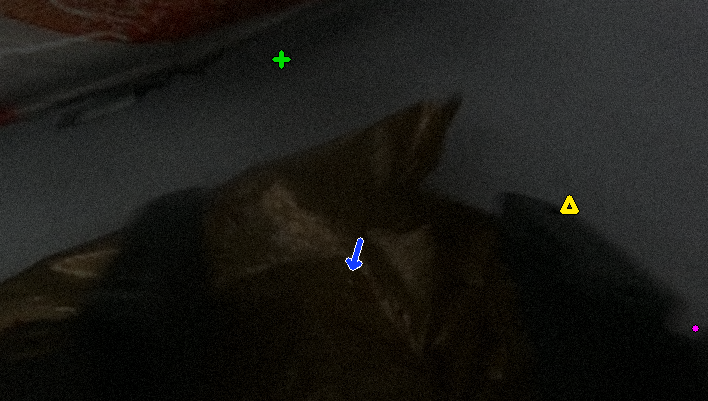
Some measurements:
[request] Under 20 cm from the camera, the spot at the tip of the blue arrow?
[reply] yes
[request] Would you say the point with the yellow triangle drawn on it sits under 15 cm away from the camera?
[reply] yes
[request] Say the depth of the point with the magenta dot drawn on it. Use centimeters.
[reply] 11.1 cm
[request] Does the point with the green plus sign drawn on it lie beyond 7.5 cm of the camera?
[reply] yes
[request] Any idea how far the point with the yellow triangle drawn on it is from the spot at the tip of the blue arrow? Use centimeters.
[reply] 5.1 cm
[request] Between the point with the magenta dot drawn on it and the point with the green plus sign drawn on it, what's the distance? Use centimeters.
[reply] 9.2 cm
